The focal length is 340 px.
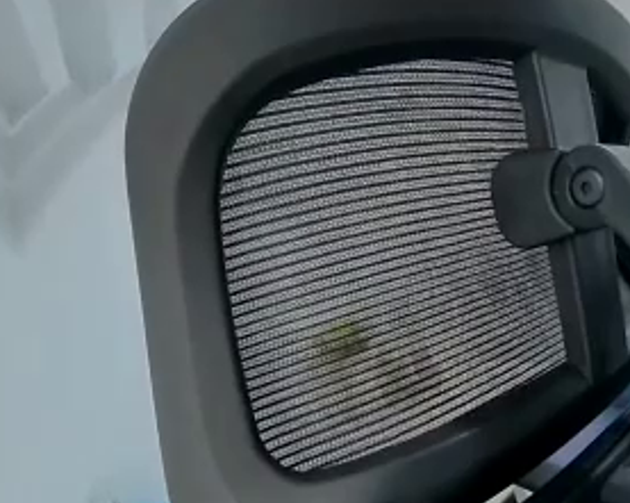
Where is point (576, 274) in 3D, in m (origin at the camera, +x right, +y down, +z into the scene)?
(0.084, 0.004, 0.091)

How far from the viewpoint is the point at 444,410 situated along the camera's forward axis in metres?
0.092

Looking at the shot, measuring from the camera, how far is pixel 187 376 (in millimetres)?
99

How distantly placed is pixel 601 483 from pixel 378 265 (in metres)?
0.102

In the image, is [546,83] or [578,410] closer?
[578,410]

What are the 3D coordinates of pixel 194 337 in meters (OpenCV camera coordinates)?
(-0.034, 0.022, 0.101)

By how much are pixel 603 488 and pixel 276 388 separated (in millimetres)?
105

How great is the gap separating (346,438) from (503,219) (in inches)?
3.49

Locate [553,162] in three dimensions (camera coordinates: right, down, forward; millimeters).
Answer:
(72, -33, 93)

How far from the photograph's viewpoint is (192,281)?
4.08 inches

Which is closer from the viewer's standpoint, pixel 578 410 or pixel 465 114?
pixel 578 410

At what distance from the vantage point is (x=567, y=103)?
10.4cm

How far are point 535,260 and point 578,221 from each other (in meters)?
0.020

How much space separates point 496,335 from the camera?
0.323 feet

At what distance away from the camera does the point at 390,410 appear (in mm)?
95

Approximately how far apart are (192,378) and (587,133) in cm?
15.3

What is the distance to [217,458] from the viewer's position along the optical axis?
9.4 cm

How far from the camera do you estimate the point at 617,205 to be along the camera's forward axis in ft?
0.251

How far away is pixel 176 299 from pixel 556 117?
0.444 feet

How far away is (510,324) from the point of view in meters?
0.097
